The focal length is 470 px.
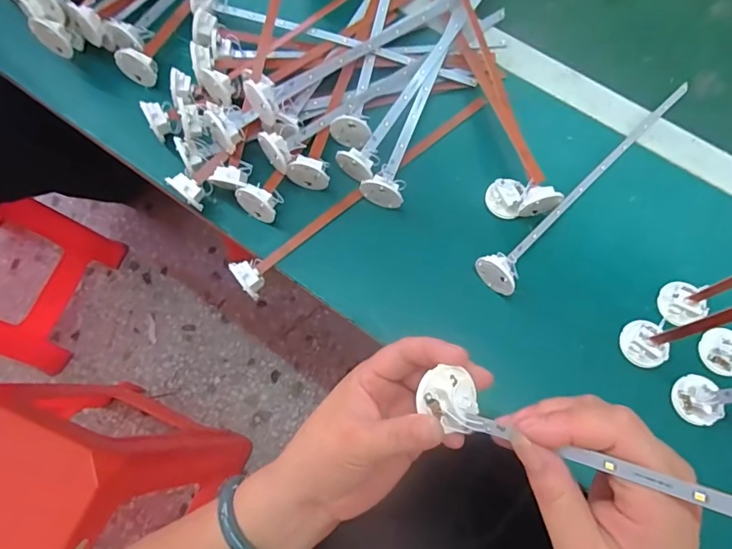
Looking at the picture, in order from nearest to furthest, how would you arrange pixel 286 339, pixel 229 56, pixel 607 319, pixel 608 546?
pixel 608 546 → pixel 607 319 → pixel 229 56 → pixel 286 339

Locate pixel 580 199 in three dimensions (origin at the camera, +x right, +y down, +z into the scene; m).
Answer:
(0.194, -0.067, 0.420)

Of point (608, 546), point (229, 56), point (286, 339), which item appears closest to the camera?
point (608, 546)

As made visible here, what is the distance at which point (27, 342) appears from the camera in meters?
1.01

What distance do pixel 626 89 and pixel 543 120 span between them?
101mm

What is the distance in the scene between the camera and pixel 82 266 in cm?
112.5

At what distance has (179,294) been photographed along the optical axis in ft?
3.83

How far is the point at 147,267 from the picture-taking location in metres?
1.19

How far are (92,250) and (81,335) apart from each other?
206 millimetres

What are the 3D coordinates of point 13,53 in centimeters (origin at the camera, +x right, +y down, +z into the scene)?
(-37.3, -23.4, 52.8)

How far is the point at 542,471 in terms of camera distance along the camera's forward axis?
0.21 meters

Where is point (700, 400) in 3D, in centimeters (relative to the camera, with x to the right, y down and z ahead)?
(26.3, 9.9, 35.3)

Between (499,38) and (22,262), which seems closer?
(499,38)

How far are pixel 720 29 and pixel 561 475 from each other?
0.52 m

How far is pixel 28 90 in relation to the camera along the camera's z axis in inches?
19.33

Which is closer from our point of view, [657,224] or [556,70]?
[657,224]

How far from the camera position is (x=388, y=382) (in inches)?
11.49

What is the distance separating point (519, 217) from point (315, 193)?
18.9 centimetres

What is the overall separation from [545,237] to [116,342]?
3.499 ft

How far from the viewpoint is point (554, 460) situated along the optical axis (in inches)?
8.32

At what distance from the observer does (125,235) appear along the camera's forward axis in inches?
48.30

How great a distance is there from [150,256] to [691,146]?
1.14 m

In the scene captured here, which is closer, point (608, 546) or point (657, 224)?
point (608, 546)
